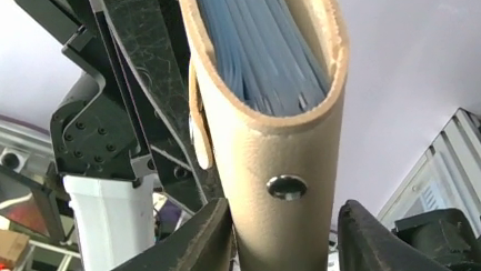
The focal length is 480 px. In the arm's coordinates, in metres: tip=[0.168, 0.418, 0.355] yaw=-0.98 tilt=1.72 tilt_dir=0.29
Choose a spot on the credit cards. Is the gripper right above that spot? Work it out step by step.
Credit cards: pixel (260, 46)
Spot straight below the gripper: right of the picture
Gap right in the picture: about 0.052 m (measured in the arm's xy plane; from this camera angle, the point appears left of the landing spot)
Gap up in the picture: about -0.023 m
Picture right, in the arm's axes = (cos(yaw), sin(yaw)) = (cos(-0.98), sin(-0.98)) = (0.557, -0.830)
Picture up, in the arm's axes = (-sin(yaw), cos(yaw)) = (0.830, 0.557)
Move = gap right * picture right + gap up * picture up = 0.052 * (0.557, -0.830) + (-0.023) * (0.830, 0.557) = (0.010, -0.056) m
New position = tip + move = (0.168, 0.418) + (0.010, -0.056) = (0.178, 0.362) m
Distance to move = sqrt(0.010^2 + (-0.056)^2) = 0.057 m
Lined up (within 0.02 m)? 0.057 >= 0.02, so no
